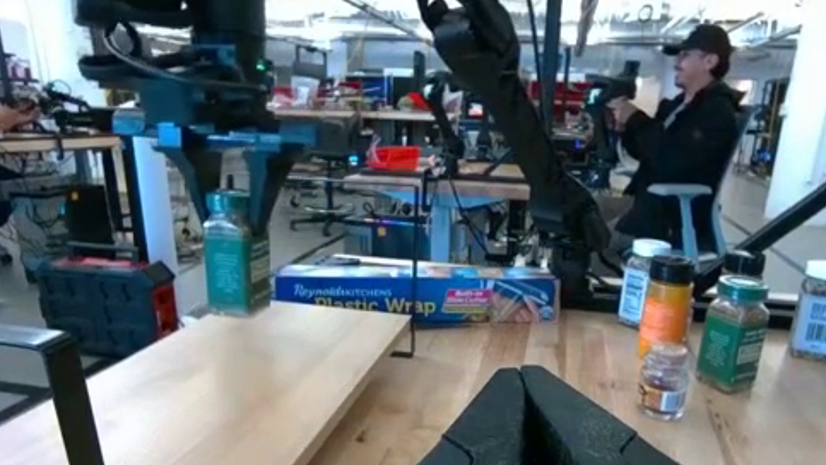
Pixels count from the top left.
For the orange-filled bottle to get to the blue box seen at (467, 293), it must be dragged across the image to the left.
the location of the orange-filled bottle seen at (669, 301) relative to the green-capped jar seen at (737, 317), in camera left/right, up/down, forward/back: 4.6 centimetres left, 1.4 centimetres up and 5.4 centimetres forward
